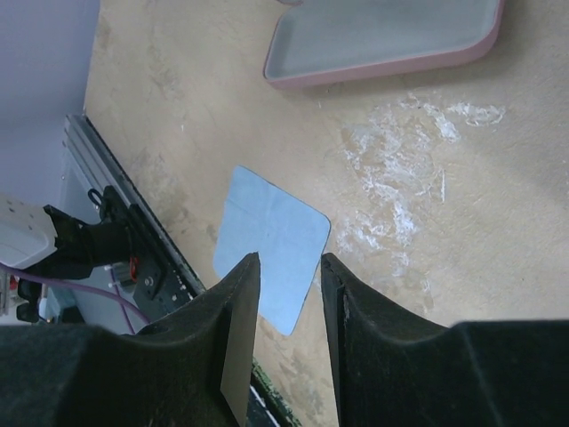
Operator: need distance the spot at pixel 371,93 to the case near 382,40
(Unit: centimetres)
Robot: About 3.7 centimeters
Operator: Tell me the distance between the camera and the case near 382,40. (Unit: centimetres)
Robot: About 24.6 centimeters
Operator: How far does the camera sit from the spot at pixel 296,370 in centimetres?
Robot: About 35.6 centimeters
